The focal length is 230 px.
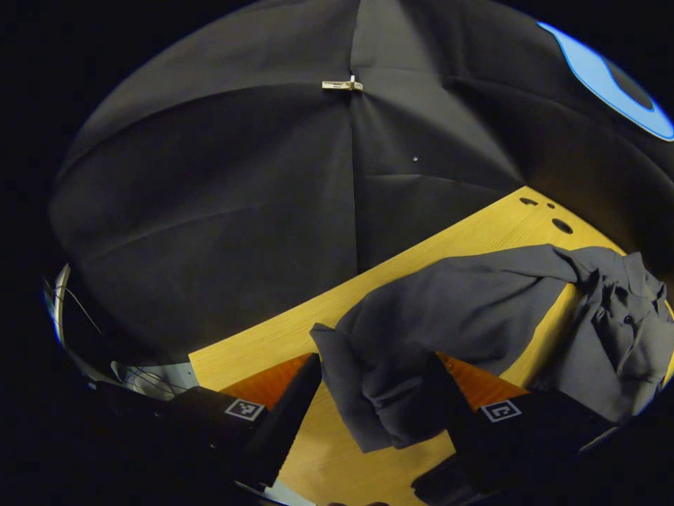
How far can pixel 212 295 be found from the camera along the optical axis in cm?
60.2

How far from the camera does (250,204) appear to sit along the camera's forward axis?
0.513 metres

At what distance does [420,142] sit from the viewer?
0.468 metres

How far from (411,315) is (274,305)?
0.619m

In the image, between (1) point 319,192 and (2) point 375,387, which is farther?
(1) point 319,192

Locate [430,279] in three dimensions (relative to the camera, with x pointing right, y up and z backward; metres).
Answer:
(0.088, -0.029, -0.200)

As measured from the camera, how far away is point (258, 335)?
17.8 centimetres

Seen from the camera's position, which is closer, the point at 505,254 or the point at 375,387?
the point at 375,387

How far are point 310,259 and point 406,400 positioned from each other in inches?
22.33

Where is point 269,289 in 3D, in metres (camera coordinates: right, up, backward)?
(-0.212, -0.127, -0.673)

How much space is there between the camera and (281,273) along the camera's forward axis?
0.657 m

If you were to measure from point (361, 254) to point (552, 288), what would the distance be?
559mm

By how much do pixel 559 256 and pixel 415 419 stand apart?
29.9 cm

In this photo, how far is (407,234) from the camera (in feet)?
2.076

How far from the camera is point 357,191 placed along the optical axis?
1.888 feet

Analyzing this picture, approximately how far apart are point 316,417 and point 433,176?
59.7cm

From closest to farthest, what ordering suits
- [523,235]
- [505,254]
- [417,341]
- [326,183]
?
[417,341]
[505,254]
[523,235]
[326,183]

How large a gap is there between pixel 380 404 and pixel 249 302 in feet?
2.092

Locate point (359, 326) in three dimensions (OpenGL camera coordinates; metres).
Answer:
(0.017, -0.067, -0.171)

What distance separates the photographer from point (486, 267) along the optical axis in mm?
208

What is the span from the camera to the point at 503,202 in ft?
1.128

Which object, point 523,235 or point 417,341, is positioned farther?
point 523,235

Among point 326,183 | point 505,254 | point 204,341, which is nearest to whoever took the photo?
point 505,254
